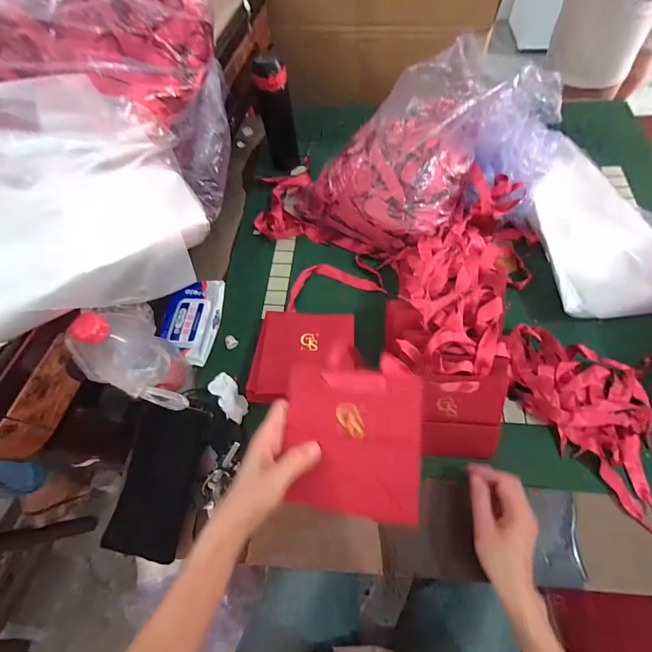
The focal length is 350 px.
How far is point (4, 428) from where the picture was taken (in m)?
0.346

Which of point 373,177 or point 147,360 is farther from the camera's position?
point 373,177

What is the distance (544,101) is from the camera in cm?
65.6

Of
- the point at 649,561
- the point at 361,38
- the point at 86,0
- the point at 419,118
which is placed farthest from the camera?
the point at 361,38

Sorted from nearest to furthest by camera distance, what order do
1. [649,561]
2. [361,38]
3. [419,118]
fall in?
[649,561] → [419,118] → [361,38]

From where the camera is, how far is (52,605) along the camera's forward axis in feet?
2.723

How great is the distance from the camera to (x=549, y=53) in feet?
2.904

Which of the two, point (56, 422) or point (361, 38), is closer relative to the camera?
point (56, 422)

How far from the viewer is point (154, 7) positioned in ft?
1.216

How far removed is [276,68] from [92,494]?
1081 mm

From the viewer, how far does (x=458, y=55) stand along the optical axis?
741mm

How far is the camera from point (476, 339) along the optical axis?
0.440 meters

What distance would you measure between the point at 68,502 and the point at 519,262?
114.9 cm

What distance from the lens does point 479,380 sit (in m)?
0.432

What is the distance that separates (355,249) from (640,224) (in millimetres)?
505

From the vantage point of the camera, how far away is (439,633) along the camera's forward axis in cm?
46.8

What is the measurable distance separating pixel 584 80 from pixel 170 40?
3.134ft

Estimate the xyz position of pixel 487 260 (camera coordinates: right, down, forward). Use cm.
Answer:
(23.4, -9.5, 50.2)

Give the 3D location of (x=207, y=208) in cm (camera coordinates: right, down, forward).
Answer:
(-16.8, -16.6, 49.1)

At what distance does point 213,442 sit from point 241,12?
2.539 feet

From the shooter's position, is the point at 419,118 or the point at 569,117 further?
the point at 569,117

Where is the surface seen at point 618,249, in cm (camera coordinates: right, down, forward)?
(49.5, -13.0, 58.6)

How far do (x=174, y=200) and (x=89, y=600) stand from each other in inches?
41.03
